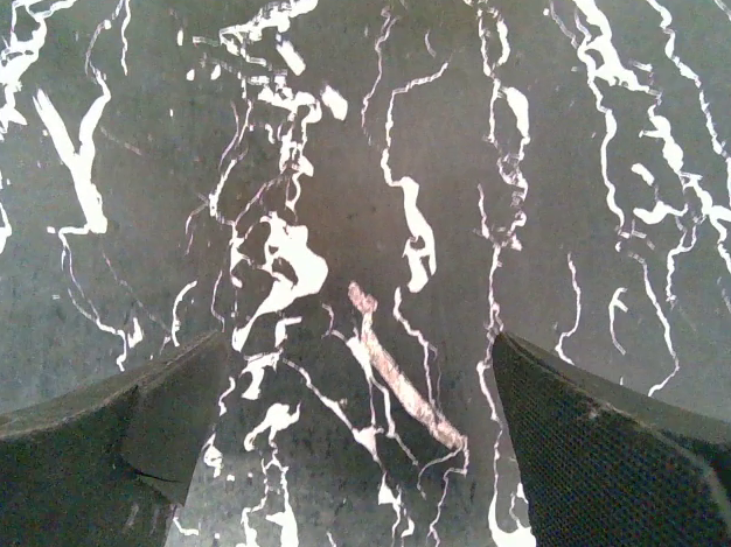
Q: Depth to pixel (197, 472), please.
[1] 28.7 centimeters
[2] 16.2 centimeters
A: [2] 16.2 centimeters
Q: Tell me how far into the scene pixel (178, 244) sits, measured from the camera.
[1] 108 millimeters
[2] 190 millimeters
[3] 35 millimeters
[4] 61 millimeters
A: [2] 190 millimeters
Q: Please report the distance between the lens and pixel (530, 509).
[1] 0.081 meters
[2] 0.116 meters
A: [2] 0.116 meters
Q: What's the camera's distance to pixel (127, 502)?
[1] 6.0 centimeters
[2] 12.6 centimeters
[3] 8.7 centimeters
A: [3] 8.7 centimeters
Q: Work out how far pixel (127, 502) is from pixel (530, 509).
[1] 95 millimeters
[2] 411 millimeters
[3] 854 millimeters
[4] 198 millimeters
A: [1] 95 millimeters
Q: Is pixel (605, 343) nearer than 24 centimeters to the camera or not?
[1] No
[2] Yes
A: [2] Yes
